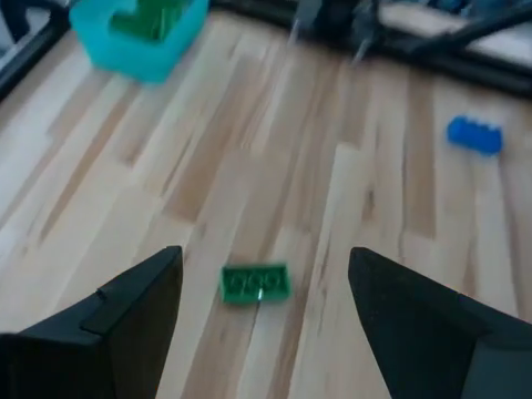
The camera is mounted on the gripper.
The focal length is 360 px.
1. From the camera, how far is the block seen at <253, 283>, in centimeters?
34.3 cm
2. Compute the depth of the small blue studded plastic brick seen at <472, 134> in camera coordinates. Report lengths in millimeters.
485 mm
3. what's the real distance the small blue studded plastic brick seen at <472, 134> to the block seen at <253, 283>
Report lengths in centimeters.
37.7 cm
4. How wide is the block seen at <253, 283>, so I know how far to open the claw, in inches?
1.4 in
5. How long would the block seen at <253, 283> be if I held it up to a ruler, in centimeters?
6.7 cm
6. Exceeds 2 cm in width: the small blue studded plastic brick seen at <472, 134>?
Yes
